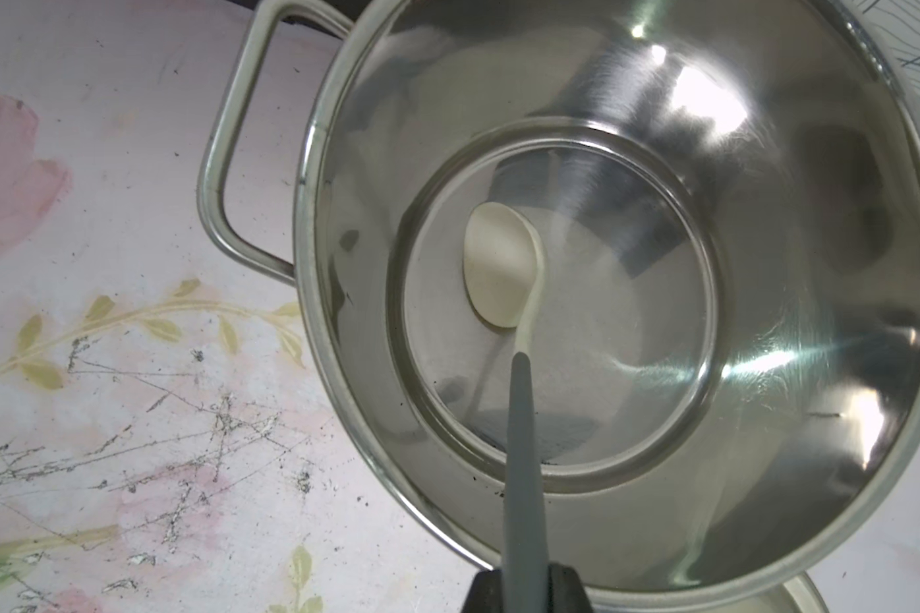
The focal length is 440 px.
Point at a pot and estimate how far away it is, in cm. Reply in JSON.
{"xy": [673, 102], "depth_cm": 28.1}
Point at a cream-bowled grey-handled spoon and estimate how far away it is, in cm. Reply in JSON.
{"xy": [502, 239], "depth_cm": 28.5}
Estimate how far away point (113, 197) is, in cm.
31.1
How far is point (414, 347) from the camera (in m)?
0.318
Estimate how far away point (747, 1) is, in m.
0.207
